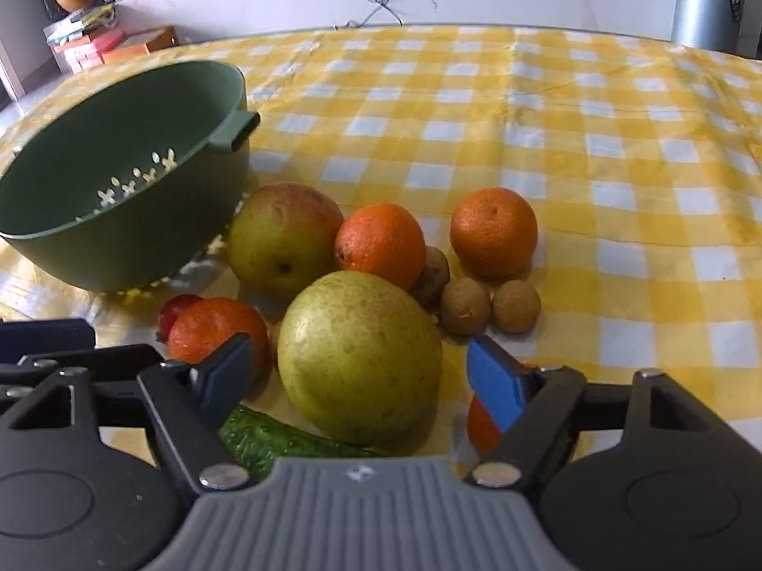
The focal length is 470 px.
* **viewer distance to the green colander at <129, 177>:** 36.3 cm.
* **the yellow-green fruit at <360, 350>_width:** 6.1 cm.
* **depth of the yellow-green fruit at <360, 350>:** 15.7 cm.
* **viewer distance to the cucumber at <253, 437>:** 16.1 cm.
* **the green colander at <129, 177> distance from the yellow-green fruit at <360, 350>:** 30.0 cm.
